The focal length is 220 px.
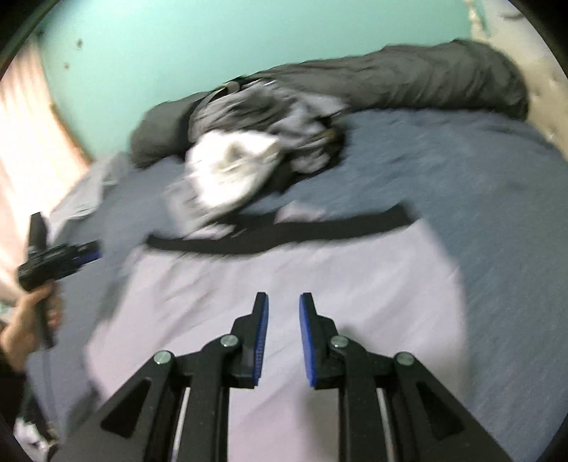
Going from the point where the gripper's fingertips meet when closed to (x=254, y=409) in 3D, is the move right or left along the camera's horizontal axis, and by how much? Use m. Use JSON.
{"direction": "left", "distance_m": 0.025}

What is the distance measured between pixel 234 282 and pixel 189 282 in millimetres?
72

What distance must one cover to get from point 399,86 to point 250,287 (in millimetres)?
714

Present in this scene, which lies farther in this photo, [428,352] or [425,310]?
[425,310]

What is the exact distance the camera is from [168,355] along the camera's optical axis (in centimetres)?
6.3

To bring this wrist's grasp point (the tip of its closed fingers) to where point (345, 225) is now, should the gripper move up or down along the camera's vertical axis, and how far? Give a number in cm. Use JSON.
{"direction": "up", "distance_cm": 5.9}

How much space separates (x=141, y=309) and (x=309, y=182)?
365mm

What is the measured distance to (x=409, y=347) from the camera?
148 millimetres

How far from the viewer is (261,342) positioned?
80mm

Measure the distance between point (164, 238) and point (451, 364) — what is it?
0.450 meters

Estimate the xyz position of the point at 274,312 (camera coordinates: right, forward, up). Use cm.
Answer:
(-0.7, 21.9, -7.1)

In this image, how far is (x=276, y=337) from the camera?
19.6 cm

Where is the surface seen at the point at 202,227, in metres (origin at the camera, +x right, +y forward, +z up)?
(-0.145, 0.383, 0.029)

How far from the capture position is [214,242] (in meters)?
0.327

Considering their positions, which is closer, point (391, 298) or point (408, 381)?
point (408, 381)

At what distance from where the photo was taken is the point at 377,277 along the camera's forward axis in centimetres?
20.3

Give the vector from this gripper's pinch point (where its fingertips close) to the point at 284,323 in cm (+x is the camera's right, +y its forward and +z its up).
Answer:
(0.2, 7.6, -4.1)

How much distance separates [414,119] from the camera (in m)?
0.467

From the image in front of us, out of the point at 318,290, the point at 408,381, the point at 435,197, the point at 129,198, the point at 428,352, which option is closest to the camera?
the point at 408,381

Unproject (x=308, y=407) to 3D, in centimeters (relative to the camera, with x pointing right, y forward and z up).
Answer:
(2.2, 14.2, -13.4)

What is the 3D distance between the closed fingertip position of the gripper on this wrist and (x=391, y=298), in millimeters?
117

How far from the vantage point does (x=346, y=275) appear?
218mm

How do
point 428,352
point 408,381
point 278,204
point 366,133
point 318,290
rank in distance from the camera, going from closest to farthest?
1. point 408,381
2. point 428,352
3. point 318,290
4. point 278,204
5. point 366,133

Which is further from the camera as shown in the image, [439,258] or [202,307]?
[202,307]

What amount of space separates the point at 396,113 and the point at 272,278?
626mm

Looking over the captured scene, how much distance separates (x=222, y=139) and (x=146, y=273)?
313 millimetres

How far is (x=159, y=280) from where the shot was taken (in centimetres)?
28.8
